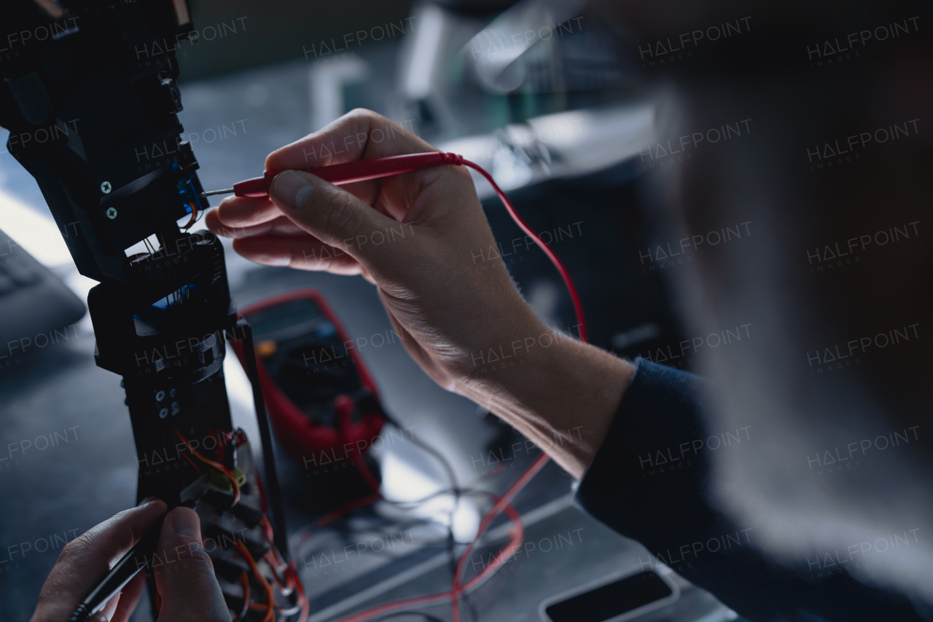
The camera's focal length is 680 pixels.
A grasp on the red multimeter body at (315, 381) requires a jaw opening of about 6.3 cm.
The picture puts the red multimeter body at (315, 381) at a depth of 41.2 cm.
